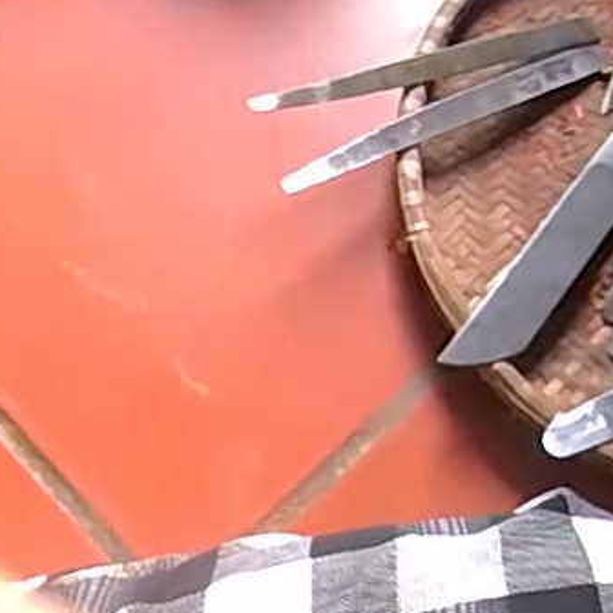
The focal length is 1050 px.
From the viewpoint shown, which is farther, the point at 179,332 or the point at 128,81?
the point at 128,81

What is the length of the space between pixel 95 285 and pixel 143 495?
0.104 m

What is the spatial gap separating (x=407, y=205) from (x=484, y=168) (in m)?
0.057

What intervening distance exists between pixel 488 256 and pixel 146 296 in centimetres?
16.3

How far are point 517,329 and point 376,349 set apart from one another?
0.068 metres

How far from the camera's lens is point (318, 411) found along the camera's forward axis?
48.2 centimetres

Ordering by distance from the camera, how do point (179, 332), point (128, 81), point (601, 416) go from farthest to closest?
point (128, 81) > point (179, 332) > point (601, 416)

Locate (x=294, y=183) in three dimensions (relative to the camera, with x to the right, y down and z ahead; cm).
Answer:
(-0.5, -5.6, 48.0)

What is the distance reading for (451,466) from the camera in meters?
0.466

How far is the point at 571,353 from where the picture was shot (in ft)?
1.566

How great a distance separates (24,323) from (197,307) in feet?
0.263

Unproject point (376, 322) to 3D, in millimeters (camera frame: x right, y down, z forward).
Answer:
(33, 7, 496)

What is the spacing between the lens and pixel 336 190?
51.8cm

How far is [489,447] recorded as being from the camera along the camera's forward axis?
1.525 feet

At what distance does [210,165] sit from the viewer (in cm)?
53.0

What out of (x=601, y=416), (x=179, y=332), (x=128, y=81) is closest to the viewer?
(x=601, y=416)

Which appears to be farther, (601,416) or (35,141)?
(35,141)

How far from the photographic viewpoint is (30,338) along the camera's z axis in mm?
498

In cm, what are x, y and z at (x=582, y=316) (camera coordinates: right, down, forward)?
(12.9, 0.5, 48.6)

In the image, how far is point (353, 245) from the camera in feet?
1.672

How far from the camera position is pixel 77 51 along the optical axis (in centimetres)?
55.4

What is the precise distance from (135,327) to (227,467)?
0.263 feet
